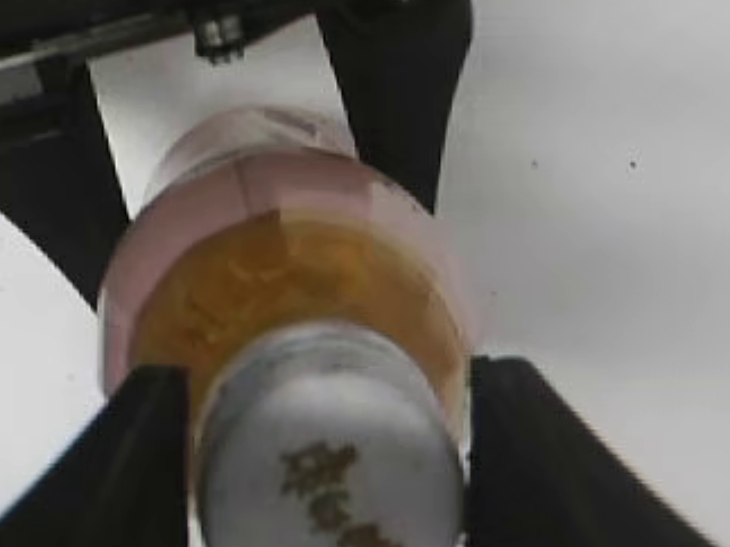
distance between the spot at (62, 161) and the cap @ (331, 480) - 10.0 centimetres.
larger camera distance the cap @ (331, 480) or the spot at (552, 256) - The spot at (552, 256).
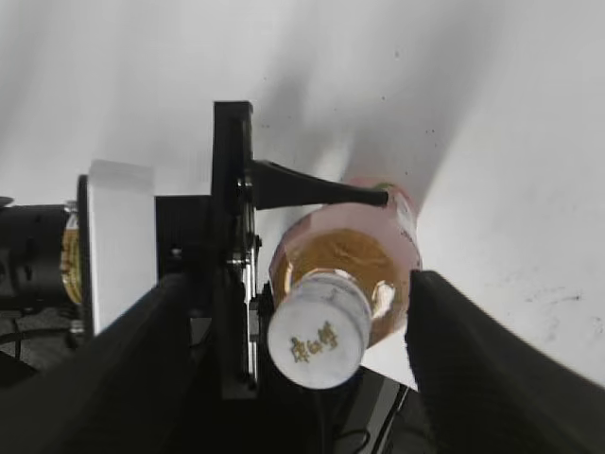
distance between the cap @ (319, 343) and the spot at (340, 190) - 11.6 centimetres.
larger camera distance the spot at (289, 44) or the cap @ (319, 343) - The spot at (289, 44).
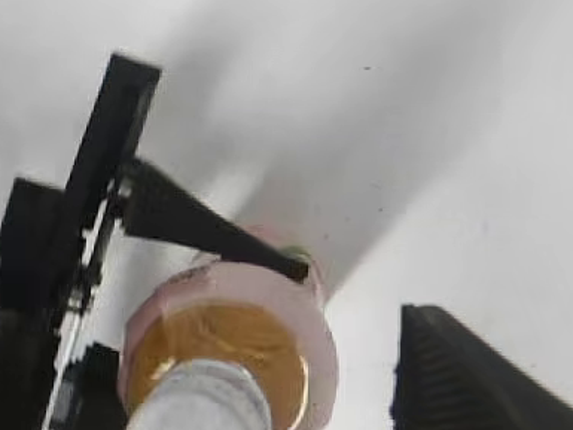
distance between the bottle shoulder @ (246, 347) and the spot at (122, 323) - 19.9 centimetres.
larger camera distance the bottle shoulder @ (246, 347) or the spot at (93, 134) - The spot at (93, 134).
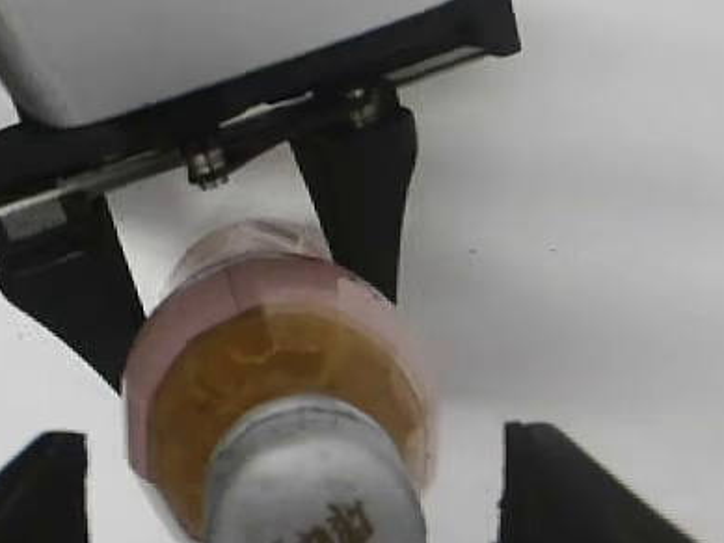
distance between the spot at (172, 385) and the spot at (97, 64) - 5.5 centimetres.
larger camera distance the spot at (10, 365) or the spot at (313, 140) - The spot at (10, 365).
